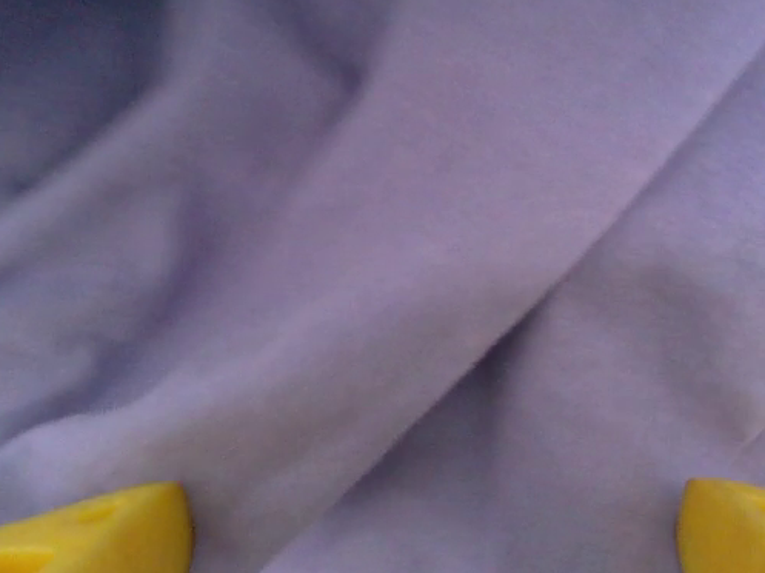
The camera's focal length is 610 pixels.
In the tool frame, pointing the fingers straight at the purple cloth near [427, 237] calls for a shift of 0.1 cm to the left and 3.7 cm up.
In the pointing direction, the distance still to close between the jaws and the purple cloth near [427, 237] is 2.1 cm.
